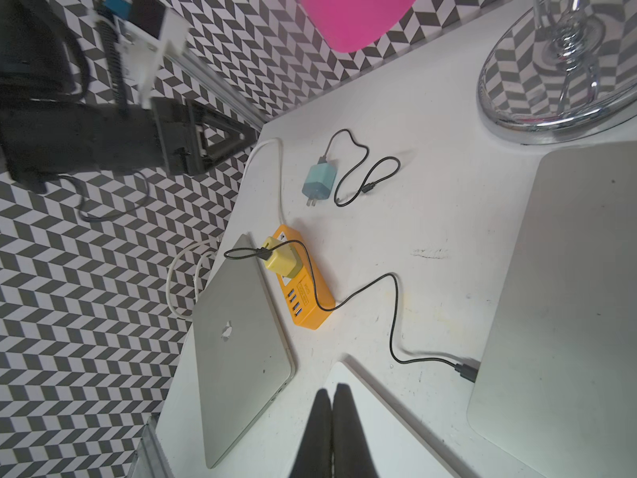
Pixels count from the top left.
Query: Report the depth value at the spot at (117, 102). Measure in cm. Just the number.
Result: 22.2
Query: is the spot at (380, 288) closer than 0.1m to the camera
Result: No
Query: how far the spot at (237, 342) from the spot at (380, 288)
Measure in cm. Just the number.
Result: 24.6
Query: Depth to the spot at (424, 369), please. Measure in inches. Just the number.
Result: 9.1
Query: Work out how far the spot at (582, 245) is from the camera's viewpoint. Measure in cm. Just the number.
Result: 18.7
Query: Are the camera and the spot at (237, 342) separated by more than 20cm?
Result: Yes
